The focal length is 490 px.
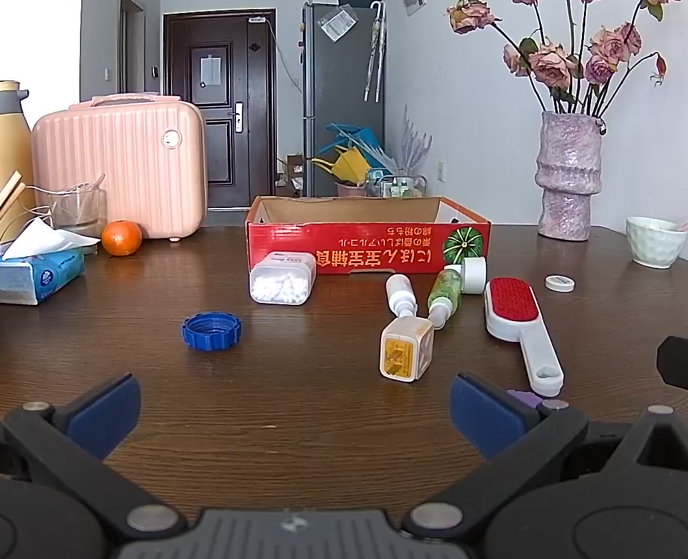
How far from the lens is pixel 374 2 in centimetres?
301.5

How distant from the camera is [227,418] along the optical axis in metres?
0.33

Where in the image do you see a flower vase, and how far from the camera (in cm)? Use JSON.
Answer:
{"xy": [568, 175], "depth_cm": 81.7}

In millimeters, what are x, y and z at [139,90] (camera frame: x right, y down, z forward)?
(-1809, -1696, 3846)

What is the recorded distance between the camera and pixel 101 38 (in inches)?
108.26

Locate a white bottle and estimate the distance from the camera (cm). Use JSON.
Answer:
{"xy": [400, 294], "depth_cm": 50.5}

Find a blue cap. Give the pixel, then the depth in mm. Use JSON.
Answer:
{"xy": [212, 331], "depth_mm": 436}

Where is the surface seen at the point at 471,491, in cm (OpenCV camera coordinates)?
(2.0, 3.3, 6.9)

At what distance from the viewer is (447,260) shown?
0.65 meters

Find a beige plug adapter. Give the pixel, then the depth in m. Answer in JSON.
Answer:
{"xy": [405, 349], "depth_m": 0.373}

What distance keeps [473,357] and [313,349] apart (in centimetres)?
14.3

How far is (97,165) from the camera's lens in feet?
2.31

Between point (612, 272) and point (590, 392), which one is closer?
point (590, 392)

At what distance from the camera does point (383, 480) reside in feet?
0.89

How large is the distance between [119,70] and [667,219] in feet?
12.22

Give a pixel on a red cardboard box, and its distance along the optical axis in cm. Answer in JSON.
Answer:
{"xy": [368, 240], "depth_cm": 62.2}

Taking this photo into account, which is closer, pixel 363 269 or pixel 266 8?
pixel 363 269

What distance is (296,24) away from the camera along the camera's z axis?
175.28 inches

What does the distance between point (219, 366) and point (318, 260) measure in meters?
0.26

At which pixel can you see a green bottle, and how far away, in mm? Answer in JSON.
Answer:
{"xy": [444, 292], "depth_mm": 504}

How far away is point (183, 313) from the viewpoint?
0.49m

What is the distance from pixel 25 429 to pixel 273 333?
15.28 inches

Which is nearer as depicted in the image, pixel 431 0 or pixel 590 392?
pixel 590 392
